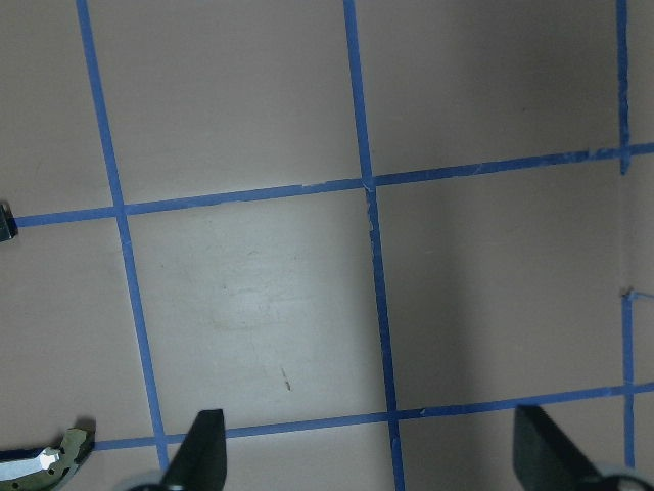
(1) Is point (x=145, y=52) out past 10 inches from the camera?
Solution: Yep.
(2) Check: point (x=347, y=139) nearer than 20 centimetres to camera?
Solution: Nope.
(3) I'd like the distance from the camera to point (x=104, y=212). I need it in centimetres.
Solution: 45.5 centimetres.
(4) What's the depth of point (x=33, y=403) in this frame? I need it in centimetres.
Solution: 48.5 centimetres.
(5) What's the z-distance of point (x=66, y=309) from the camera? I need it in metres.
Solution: 0.469 metres.
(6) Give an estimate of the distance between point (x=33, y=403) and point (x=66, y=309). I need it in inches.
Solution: 4.3 inches.
